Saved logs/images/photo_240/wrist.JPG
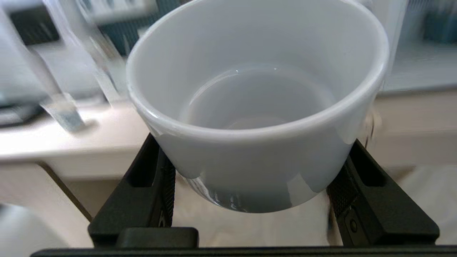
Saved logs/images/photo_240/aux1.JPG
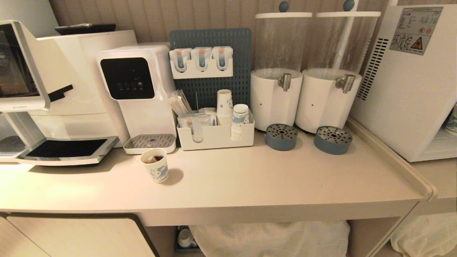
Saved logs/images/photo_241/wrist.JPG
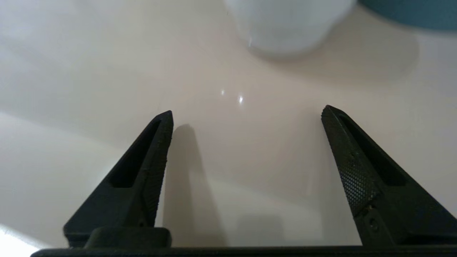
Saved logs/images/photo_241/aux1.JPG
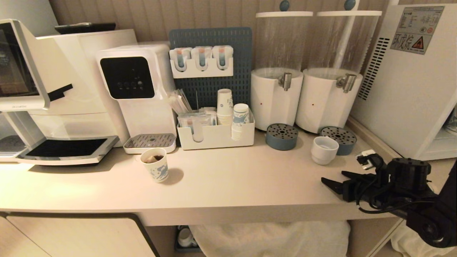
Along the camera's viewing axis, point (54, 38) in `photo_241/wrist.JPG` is 181 millimetres out.
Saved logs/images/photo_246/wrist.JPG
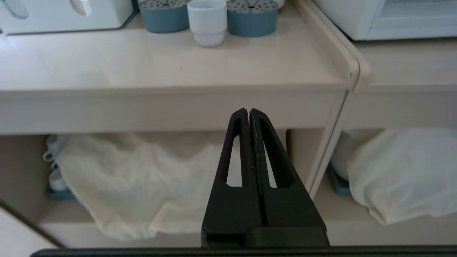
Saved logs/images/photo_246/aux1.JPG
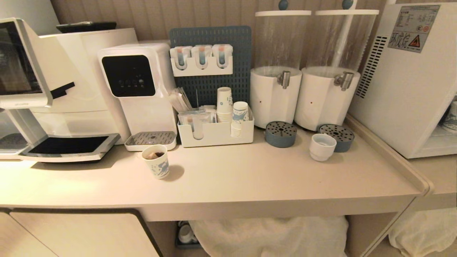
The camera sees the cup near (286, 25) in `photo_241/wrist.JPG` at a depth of 126 millimetres.
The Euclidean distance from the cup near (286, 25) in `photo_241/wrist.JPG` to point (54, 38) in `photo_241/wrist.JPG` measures 176 millimetres.
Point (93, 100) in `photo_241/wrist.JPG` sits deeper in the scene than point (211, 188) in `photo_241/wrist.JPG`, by 31 millimetres.
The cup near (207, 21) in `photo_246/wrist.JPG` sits 428 millimetres from the camera.
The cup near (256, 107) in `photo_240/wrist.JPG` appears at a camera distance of 128 millimetres.
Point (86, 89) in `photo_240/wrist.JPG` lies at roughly 847 millimetres from the camera.
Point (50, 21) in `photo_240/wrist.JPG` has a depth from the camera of 673 millimetres.
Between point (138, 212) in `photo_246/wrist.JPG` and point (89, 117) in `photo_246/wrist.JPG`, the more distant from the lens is point (138, 212) in `photo_246/wrist.JPG`.
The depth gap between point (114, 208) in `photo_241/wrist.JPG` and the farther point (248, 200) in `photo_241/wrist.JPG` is 50 millimetres.
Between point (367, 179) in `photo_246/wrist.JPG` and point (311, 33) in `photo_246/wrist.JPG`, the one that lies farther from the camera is point (367, 179) in `photo_246/wrist.JPG`.
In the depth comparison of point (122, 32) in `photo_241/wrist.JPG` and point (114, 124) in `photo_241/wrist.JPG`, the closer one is point (114, 124) in `photo_241/wrist.JPG`.
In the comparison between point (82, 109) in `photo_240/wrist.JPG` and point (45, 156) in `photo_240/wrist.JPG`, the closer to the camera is point (45, 156) in `photo_240/wrist.JPG`.
